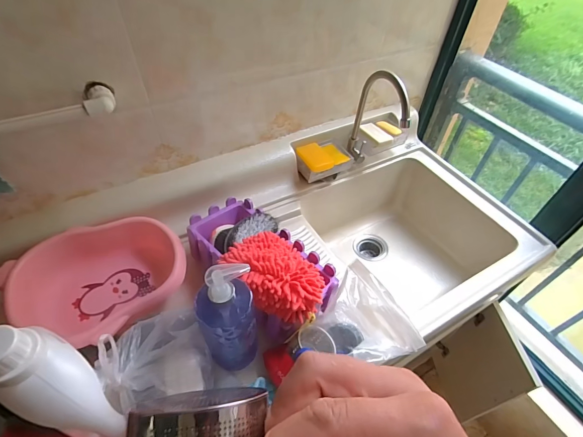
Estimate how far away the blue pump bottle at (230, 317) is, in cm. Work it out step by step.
Edges: (219, 263), (232, 371)
Physical span ≈ 16.6 cm
Span in pixels = √((232 − 219)² + (371 − 263)²) = 109 px
Focal length ≈ 330 px
Distance from the camera = focal length × physical span ÷ span in pixels = 330 × 16.6 ÷ 109 = 50.3 cm
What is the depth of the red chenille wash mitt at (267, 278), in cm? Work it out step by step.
Edges: (236, 243), (311, 318)
Physical span ≈ 18.7 cm
Span in pixels = √((311 − 236)² + (318 − 243)²) = 106 px
Distance from the camera = focal length × physical span ÷ span in pixels = 330 × 18.7 ÷ 106 = 58.2 cm
